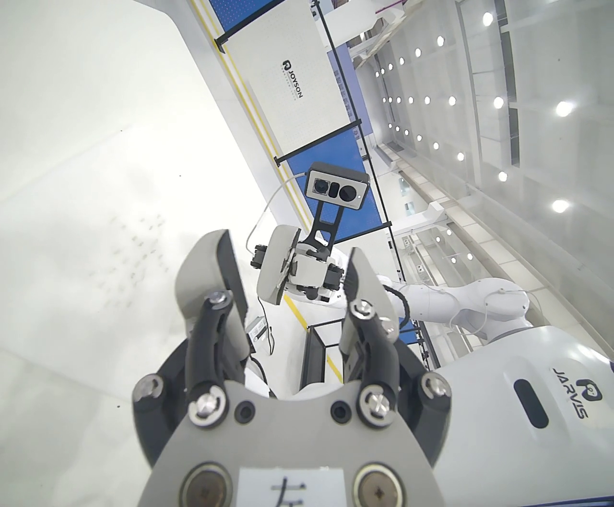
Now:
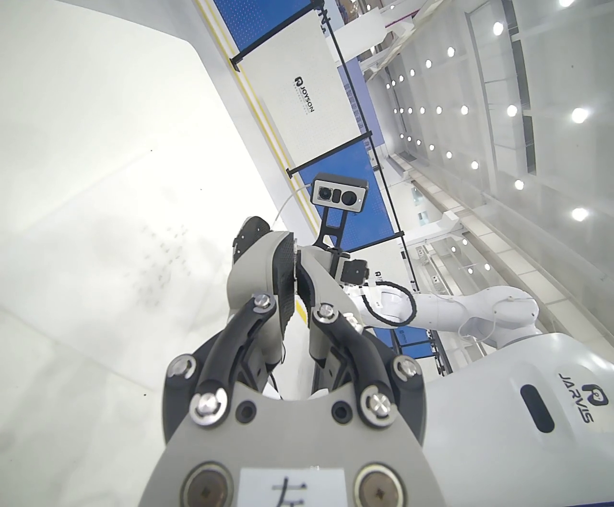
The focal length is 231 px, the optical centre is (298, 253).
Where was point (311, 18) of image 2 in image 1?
[300, 1]
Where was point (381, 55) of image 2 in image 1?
[371, 42]
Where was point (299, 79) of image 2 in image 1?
[287, 63]
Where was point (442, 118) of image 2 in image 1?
[430, 109]
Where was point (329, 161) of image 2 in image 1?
[318, 150]
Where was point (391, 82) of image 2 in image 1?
[380, 70]
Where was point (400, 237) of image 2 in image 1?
[387, 227]
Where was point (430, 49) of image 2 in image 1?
[419, 38]
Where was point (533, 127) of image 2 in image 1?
[518, 119]
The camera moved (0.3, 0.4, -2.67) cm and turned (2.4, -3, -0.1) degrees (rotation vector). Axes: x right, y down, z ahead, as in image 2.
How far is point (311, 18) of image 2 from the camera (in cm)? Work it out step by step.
Same point in image 1: (300, 1)
Lens distortion: too large to triangulate
Depth by eye ≈ 213.6 cm
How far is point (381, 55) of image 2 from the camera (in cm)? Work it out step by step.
Same point in image 1: (371, 42)
Lens distortion: too large to triangulate
Depth by eye ≈ 628.0 cm
